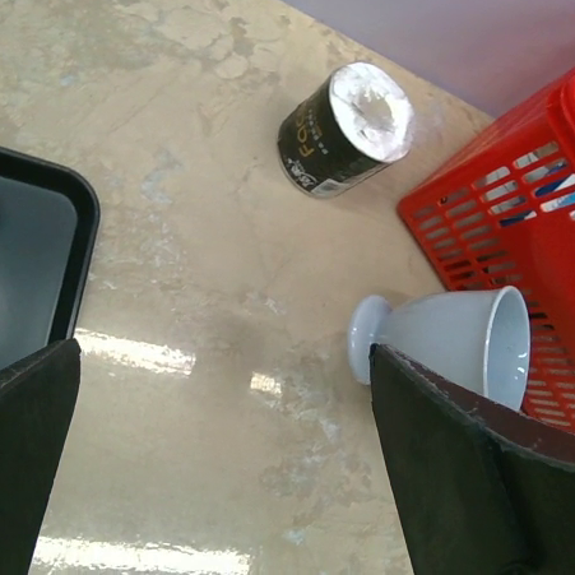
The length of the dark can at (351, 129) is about 5 inches.
